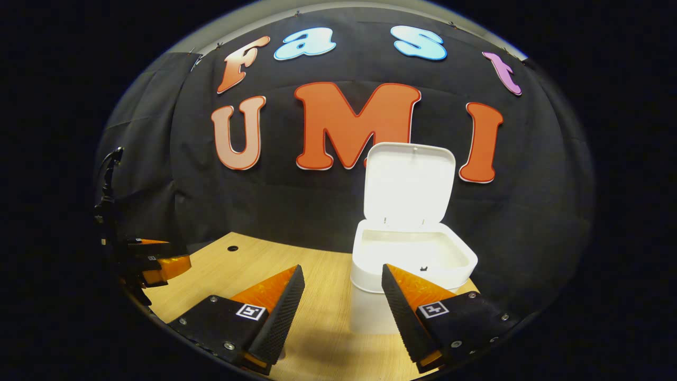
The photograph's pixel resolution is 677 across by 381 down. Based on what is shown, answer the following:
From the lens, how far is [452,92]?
1.071 feet

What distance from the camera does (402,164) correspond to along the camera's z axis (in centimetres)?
32.2

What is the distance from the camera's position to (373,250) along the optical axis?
380mm

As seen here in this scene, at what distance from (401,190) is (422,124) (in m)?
0.242

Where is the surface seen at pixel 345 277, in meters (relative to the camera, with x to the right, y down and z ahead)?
(0.019, 0.315, 0.518)

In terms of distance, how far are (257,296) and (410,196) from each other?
0.341m

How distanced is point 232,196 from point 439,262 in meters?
0.775

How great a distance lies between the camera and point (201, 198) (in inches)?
24.22

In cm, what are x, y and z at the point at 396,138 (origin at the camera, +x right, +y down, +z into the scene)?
(15.7, -17.8, 42.4)

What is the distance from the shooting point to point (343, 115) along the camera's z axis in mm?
418

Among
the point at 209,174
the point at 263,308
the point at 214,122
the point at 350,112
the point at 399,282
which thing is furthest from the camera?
the point at 209,174

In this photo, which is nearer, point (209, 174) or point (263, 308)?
point (263, 308)

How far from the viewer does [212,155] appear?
557 mm

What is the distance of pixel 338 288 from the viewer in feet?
1.516

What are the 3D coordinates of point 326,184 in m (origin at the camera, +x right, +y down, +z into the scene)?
(-0.041, -0.037, 0.530)

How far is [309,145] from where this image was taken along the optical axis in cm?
47.7

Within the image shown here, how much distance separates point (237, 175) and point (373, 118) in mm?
539

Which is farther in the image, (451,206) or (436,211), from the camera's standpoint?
(451,206)

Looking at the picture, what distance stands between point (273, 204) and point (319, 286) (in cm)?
37.2

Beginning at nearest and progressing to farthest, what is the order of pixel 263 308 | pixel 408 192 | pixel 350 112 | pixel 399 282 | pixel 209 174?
pixel 263 308, pixel 399 282, pixel 408 192, pixel 350 112, pixel 209 174

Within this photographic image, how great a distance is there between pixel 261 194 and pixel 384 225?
466 millimetres

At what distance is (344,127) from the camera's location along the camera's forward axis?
0.434 m

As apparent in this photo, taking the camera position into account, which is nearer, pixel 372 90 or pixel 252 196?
pixel 372 90
